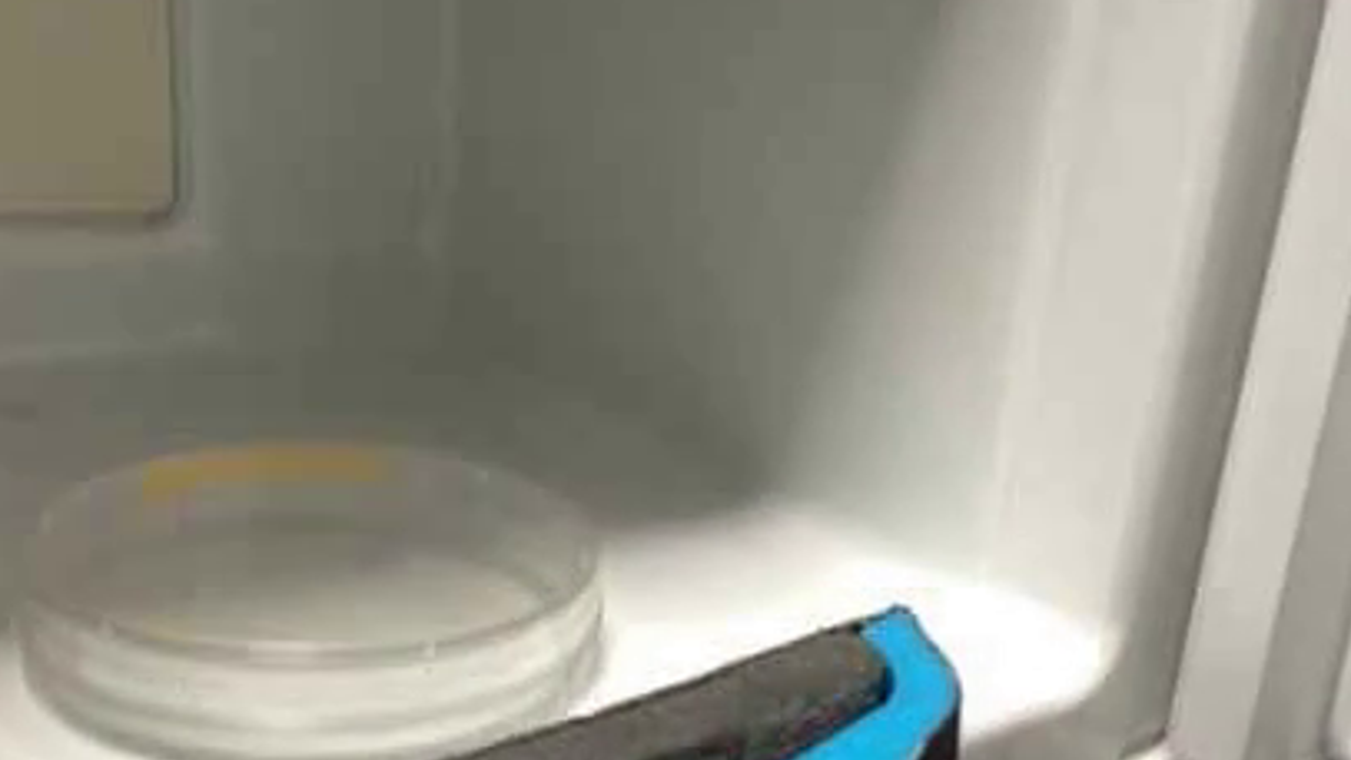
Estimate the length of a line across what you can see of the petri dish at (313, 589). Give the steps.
Real size ≈ 9.2 cm
Opposite edges: (21, 607), (602, 607)
Size in pixels = 602 - 21 = 581 px
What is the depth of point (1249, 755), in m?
0.27
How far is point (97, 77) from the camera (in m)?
0.39
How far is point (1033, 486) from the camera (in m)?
0.29
